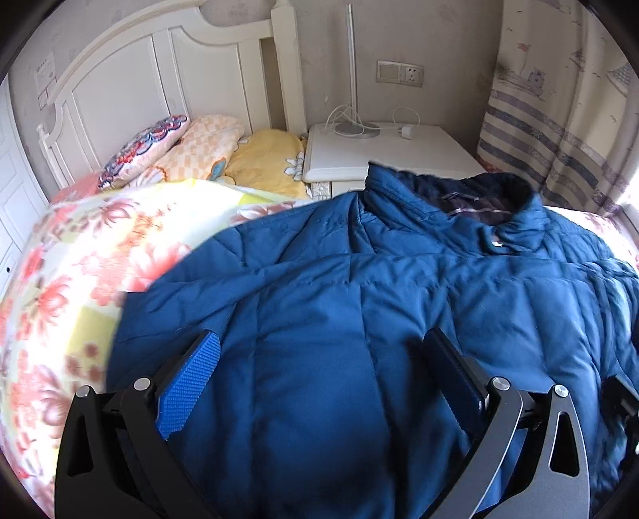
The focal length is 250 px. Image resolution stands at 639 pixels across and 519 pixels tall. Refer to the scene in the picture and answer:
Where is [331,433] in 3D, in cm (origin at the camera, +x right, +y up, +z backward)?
(0.4, -7.0, -8.4)

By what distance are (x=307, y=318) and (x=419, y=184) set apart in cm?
17.8

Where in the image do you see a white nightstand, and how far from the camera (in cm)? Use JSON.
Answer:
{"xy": [399, 152], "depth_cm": 62.5}

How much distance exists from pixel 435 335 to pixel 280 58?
0.864m

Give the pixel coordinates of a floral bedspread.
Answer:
[80, 280]

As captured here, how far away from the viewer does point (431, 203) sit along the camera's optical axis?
0.200 meters

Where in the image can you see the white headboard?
(132, 88)

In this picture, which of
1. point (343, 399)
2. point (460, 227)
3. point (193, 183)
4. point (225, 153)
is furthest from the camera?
point (225, 153)

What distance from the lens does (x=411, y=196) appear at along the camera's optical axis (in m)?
0.191

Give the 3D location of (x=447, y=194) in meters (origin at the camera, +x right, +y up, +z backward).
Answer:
(0.124, 0.069, -0.215)

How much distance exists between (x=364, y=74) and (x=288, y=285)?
865 mm

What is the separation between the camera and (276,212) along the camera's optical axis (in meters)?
0.217

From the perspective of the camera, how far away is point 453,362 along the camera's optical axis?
8.2cm

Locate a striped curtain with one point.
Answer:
(559, 120)

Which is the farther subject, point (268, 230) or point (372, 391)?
point (268, 230)

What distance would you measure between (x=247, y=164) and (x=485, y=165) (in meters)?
0.725

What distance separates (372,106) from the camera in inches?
29.58

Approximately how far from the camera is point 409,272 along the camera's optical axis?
144 millimetres

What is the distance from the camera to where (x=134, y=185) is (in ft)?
1.646

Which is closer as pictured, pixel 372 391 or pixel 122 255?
pixel 372 391

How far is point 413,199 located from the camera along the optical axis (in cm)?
19.0
